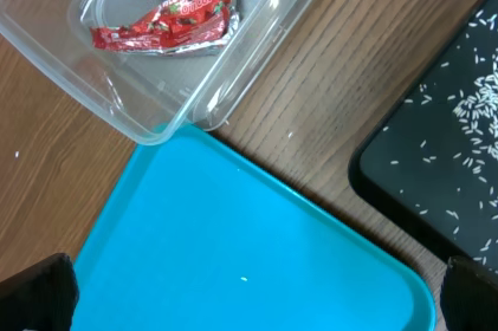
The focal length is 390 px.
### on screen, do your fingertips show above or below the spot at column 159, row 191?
In the frame, the fingertips are below the spot at column 159, row 191.

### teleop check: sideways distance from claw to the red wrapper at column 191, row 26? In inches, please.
I'd say 2.3 in left.

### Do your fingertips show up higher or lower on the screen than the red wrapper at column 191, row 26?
The fingertips are lower in the photo.

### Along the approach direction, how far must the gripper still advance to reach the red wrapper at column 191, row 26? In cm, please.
26.3 cm along the approach axis.

